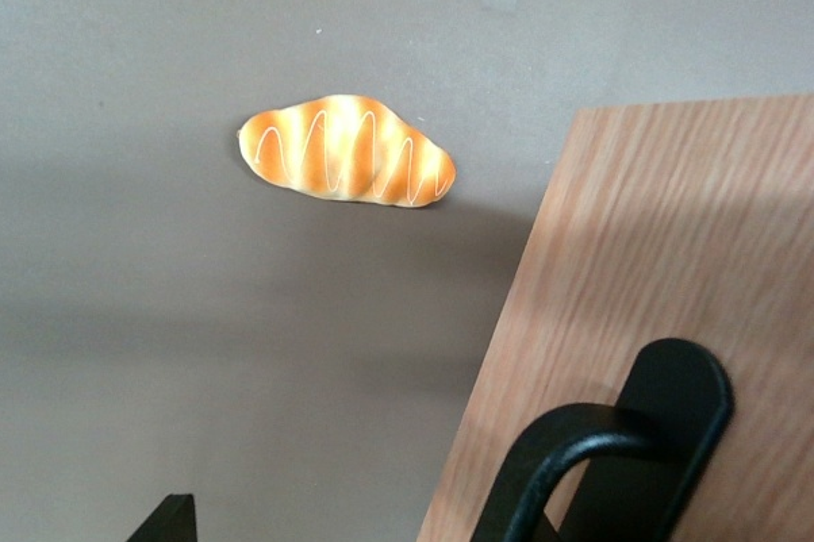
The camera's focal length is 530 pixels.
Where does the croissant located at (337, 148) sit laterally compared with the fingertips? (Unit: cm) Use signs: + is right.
-1.5

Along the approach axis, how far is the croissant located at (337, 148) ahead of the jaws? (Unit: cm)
16.4

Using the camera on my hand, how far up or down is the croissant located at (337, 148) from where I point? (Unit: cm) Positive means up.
12.0

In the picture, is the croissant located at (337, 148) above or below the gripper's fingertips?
above

